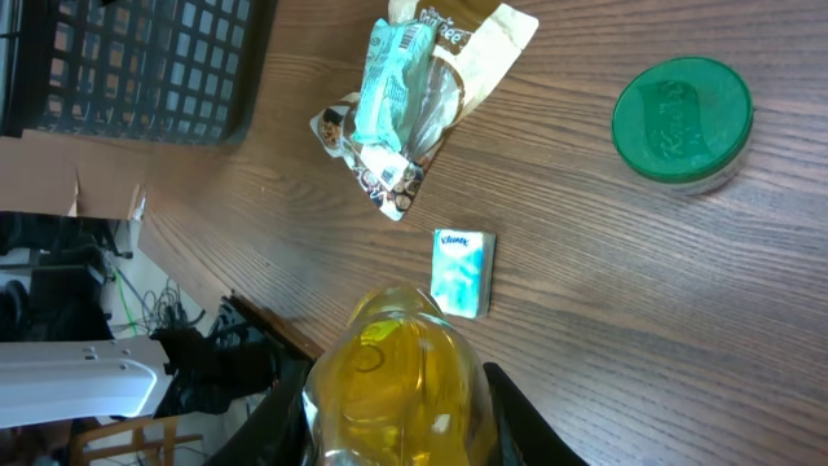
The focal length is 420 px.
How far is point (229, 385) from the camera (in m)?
0.47
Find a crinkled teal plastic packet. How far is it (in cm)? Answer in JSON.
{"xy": [401, 47], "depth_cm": 37.7}
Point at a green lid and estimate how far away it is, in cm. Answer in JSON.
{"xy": [682, 115], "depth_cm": 22.1}
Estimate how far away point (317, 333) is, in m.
0.52
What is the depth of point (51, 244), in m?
3.14
